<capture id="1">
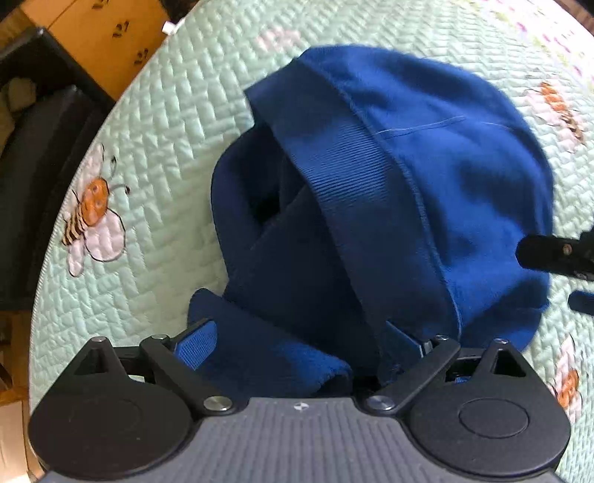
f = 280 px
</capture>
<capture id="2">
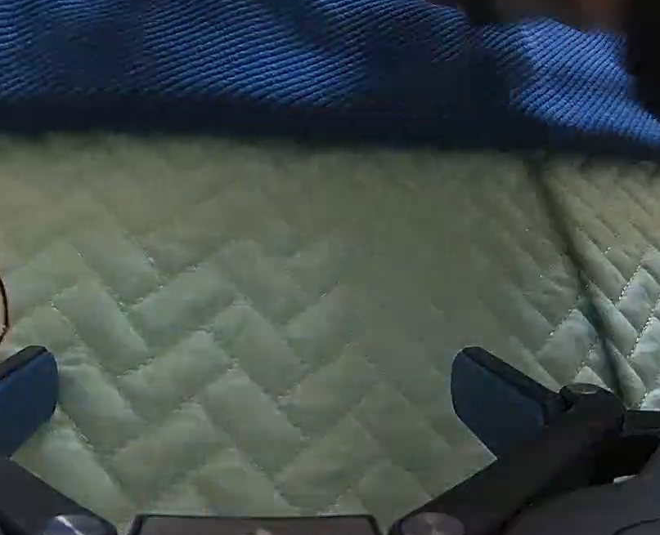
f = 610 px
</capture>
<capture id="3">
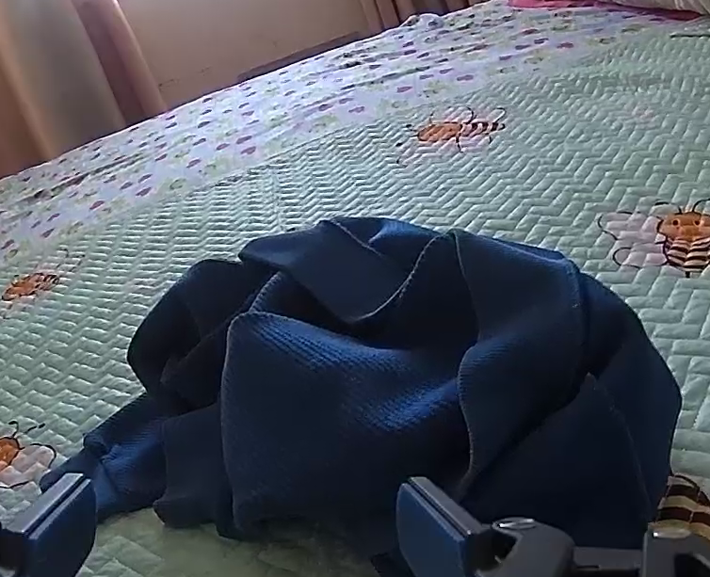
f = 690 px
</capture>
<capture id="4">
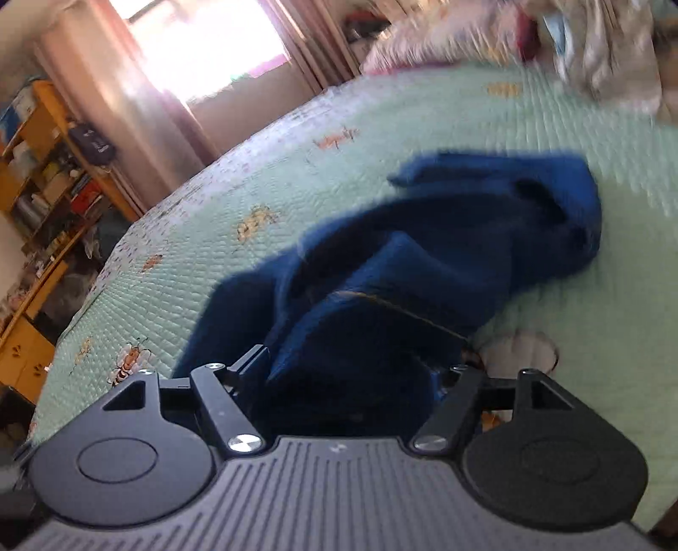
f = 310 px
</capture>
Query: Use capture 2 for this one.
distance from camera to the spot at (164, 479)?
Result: 14.5 cm.
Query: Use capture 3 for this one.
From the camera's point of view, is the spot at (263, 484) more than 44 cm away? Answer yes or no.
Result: No.
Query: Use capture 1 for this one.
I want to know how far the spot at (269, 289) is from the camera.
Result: About 16.9 cm.
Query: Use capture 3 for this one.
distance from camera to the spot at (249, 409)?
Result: Approximately 36.4 cm.
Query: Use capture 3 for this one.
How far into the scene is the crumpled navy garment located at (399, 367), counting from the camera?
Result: It's 33.7 cm away.
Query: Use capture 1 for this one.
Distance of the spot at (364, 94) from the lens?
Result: 15.9 cm or so.
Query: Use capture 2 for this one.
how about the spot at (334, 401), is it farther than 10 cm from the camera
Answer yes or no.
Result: Yes.
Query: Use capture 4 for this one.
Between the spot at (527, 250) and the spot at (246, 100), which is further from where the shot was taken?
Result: That would be the spot at (246, 100).
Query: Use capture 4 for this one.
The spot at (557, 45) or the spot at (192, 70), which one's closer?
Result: The spot at (557, 45), it seems.
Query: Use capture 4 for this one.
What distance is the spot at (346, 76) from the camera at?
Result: About 205.8 cm.
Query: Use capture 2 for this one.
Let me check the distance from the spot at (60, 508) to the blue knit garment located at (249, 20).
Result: Best guess: 20.1 cm.
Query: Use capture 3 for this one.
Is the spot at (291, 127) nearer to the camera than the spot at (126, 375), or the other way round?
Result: The closer one is the spot at (126, 375).
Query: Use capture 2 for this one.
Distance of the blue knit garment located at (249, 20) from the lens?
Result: The depth is 22.2 cm.
